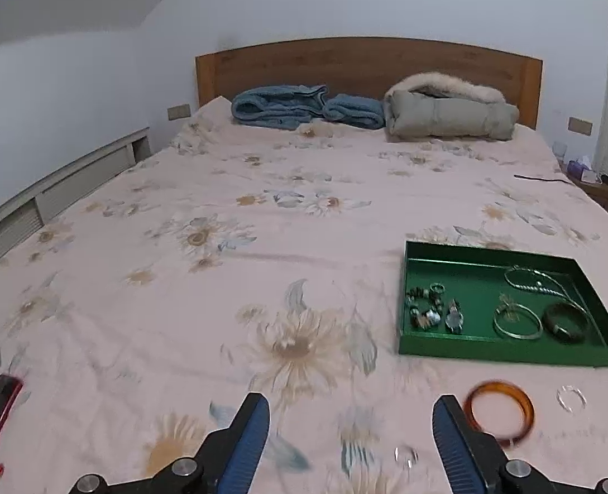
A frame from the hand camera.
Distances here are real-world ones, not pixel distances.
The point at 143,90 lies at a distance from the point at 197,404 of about 88.4 inches.
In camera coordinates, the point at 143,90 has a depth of 76.2 inches.
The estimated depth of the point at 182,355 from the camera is 15.0 inches.
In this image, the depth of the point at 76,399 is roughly 12.9 inches.
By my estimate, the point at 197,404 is 12.4 inches from the camera.
